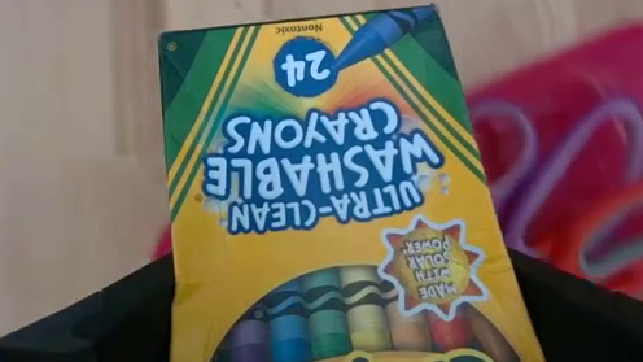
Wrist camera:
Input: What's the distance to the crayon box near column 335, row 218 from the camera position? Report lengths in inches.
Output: Its depth is about 3.4 in.
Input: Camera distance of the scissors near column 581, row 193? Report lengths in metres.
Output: It's 0.175 m away.
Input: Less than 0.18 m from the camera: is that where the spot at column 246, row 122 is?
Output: Yep
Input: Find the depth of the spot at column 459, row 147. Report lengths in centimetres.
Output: 9.3 cm from the camera.
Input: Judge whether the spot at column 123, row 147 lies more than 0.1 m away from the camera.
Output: Yep
